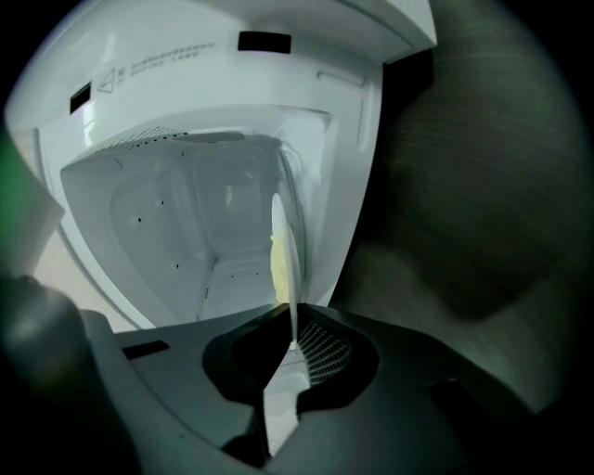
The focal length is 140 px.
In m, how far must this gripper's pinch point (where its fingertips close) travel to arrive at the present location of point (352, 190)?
0.095

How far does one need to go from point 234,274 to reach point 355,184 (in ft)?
1.134

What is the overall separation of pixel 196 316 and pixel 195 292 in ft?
0.159

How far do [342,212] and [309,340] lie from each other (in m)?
0.093

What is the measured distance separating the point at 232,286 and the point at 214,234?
132 millimetres

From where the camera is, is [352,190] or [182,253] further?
[182,253]

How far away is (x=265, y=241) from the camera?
37.1cm

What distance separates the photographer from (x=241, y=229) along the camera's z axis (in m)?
0.327

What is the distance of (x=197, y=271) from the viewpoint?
0.264 metres

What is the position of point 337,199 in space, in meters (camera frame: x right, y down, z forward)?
(0.025, -0.023, 0.083)

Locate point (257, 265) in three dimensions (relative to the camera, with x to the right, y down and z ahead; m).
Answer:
(-0.107, 0.078, 0.372)

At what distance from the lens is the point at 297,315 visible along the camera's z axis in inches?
3.80

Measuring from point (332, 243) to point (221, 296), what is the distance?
0.289m

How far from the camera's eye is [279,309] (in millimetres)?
92

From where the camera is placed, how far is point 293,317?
3.75 inches

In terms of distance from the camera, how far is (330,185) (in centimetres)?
7.7

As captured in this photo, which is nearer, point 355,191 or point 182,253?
point 355,191

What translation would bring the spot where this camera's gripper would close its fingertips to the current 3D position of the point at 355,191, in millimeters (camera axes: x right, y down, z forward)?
(44, -82, -25)

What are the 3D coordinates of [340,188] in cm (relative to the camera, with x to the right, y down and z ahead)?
(2.6, -2.9, 7.9)

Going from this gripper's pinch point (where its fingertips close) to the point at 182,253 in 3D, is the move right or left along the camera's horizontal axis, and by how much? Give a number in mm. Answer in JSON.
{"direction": "left", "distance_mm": 216}

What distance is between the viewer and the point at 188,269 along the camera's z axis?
0.239 metres

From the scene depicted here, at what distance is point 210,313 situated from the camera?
0.233m
